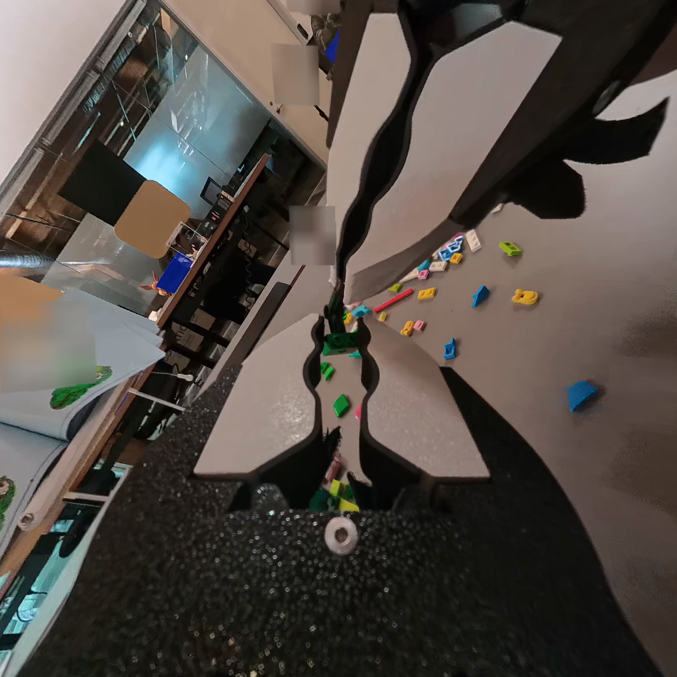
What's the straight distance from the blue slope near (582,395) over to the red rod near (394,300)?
17.5 cm
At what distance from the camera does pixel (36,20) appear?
248.2 cm
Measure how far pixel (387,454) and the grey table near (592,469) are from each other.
12.3 cm
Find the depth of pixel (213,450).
6.8 cm
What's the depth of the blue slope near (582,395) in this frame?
14.0 cm
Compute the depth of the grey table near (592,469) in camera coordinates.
12.8 cm
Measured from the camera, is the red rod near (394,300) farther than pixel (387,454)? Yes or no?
yes
